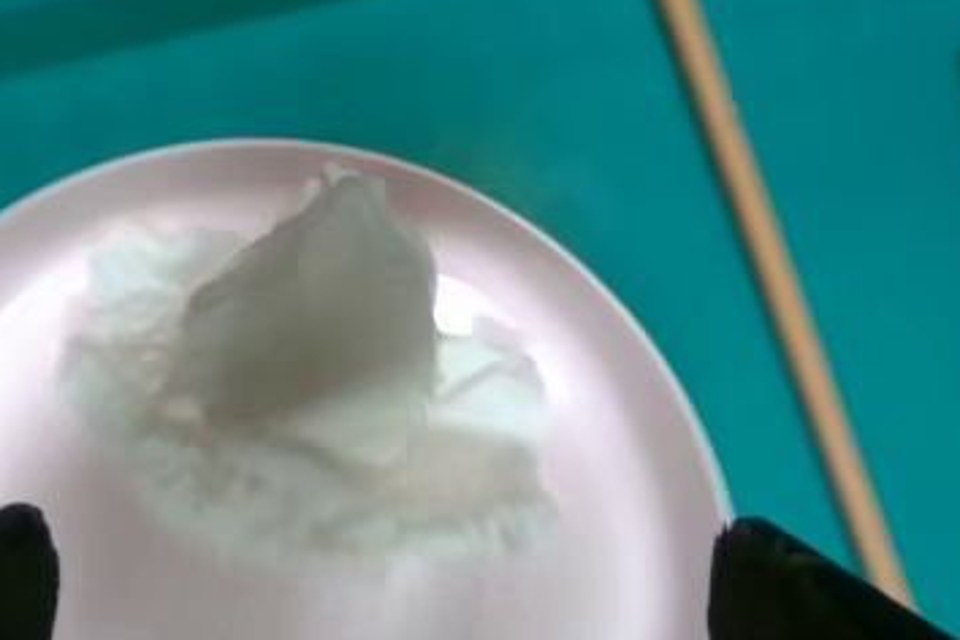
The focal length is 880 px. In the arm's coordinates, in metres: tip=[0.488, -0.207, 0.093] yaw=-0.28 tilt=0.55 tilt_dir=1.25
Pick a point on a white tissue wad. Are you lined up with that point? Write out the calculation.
White tissue wad: pixel (326, 473)
Spot straight below the gripper: (373, 449)
Gap right in the image ≈ -0.010 m
Gap up in the image ≈ -0.005 m
Image right, in the arm's axes = (cos(yaw), sin(yaw)) = (cos(-0.28), sin(-0.28)) = (0.961, -0.276)
Image up, in the arm's axes = (-sin(yaw), cos(yaw)) = (0.276, 0.961)
Move = gap right × image right + gap up × image up = -0.010 × (0.961, -0.276) + (-0.005) × (0.276, 0.961) = (-0.011, -0.002) m
Target = tip + move = (0.488, -0.207) + (-0.011, -0.002) = (0.477, -0.209) m
Length of the move = √((-0.011)² + (-0.002)²) = 0.011 m
Lined up (within 0.02 m)? 0.011 < 0.02, so yes
